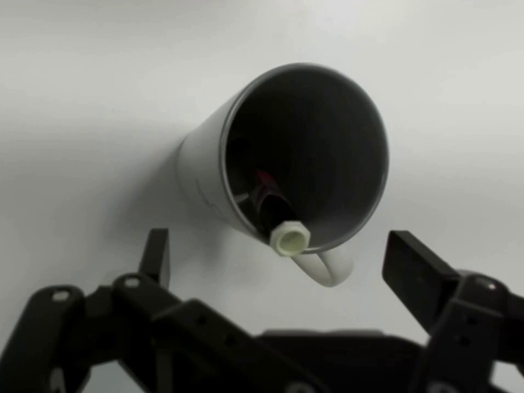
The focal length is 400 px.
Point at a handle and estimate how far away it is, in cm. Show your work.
Position in the image: (341, 265)
Edges: (306, 272), (353, 263)
Size in pixels = √((353 − 306)² + (272 − 263)²) = 48 px
Actual size ≈ 2.5 cm
Distance from the camera = focal length × actual size / size in pixels = 400 × 2.5 / 48 = 20.8 cm
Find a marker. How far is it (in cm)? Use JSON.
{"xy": [275, 212], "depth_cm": 17.6}
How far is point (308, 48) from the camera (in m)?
0.319
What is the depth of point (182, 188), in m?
0.289
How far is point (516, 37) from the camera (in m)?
0.374
